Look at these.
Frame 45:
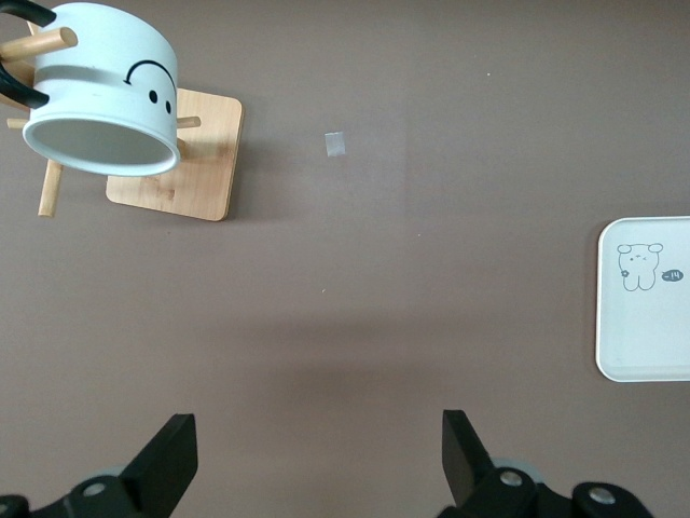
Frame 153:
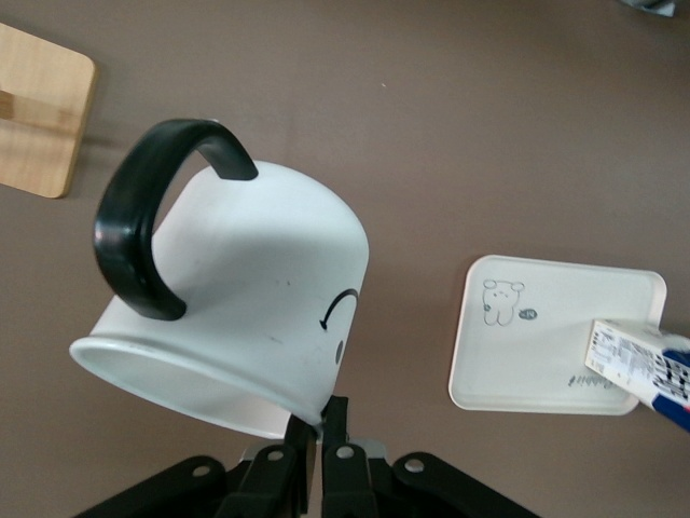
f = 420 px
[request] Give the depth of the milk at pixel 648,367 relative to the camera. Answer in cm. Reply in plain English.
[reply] It's roughly 50.5 cm from the lens.
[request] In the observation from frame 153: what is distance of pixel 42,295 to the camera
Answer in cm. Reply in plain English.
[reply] Roughly 48.7 cm from the viewpoint.
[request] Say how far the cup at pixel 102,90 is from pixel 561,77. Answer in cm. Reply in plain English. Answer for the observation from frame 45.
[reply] 52.6 cm
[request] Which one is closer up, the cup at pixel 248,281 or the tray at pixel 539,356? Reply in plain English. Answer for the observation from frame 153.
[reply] The cup sits closer.
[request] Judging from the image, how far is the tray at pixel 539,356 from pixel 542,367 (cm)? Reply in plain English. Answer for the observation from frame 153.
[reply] About 1.8 cm apart.
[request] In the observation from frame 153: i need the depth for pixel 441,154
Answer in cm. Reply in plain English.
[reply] The depth is 52.6 cm.
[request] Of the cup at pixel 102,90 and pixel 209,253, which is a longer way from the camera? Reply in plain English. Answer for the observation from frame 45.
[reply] Pixel 209,253 is further away.
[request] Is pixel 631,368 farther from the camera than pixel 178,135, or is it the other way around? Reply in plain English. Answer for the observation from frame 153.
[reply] Pixel 631,368 is further.
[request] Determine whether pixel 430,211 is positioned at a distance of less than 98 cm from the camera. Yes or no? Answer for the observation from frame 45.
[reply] Yes
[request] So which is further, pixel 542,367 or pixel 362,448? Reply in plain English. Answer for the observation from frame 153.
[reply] I'd go with pixel 542,367.
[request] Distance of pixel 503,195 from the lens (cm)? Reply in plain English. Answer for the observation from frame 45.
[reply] It's 54.8 cm away.
